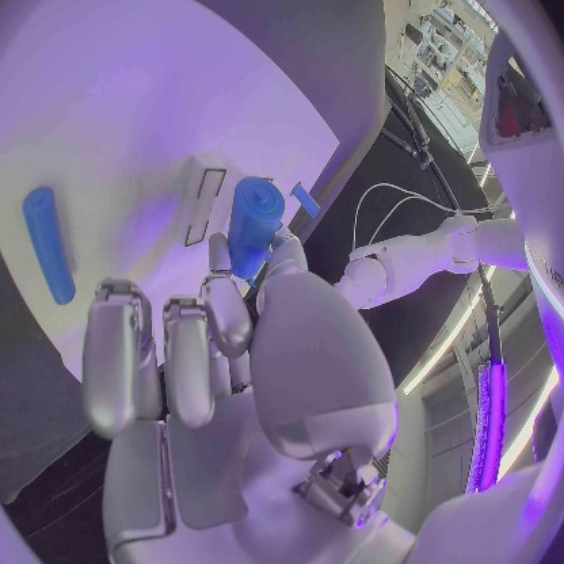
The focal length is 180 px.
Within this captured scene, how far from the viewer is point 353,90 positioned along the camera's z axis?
0.188 meters

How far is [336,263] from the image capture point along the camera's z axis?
829 mm

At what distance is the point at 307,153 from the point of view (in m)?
0.214

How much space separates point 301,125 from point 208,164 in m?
0.116

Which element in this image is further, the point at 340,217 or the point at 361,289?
the point at 340,217

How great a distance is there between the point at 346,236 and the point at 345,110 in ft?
1.890

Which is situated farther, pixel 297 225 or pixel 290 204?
pixel 297 225

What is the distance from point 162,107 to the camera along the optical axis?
0.058 meters

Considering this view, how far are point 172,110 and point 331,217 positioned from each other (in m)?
0.745

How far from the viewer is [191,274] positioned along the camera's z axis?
7.24 inches

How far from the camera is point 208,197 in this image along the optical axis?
11.4 centimetres

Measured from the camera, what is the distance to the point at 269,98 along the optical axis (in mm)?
107

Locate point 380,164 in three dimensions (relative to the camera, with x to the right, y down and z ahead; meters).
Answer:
(0.381, -0.352, 0.596)

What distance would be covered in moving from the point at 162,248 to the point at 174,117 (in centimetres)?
8.1

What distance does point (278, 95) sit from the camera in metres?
0.111

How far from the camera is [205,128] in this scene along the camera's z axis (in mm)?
86

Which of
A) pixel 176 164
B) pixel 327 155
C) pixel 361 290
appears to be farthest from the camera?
pixel 361 290

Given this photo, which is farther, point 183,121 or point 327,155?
point 327,155

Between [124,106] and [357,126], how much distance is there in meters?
0.383

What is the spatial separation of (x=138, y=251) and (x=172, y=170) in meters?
0.052

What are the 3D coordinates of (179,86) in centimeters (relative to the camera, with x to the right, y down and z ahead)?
(-4.5, -7.4, 5.8)

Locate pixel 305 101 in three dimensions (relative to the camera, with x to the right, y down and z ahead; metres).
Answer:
(0.026, -0.134, 0.139)

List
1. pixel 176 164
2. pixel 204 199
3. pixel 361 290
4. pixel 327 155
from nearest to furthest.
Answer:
pixel 176 164 → pixel 204 199 → pixel 327 155 → pixel 361 290
